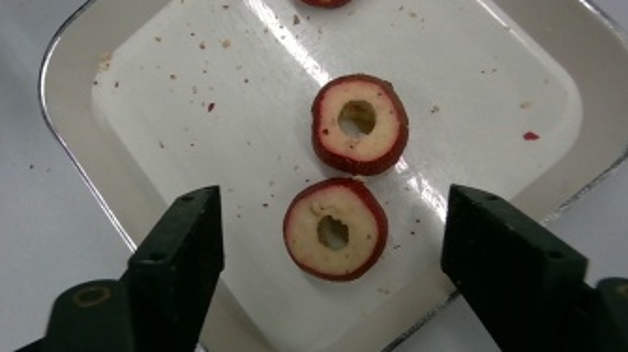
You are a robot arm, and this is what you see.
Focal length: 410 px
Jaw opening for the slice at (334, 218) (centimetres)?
2.9 centimetres
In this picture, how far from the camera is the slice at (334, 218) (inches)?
4.6 inches
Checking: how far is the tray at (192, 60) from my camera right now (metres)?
0.150 metres
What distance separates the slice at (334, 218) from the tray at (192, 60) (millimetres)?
81 millimetres
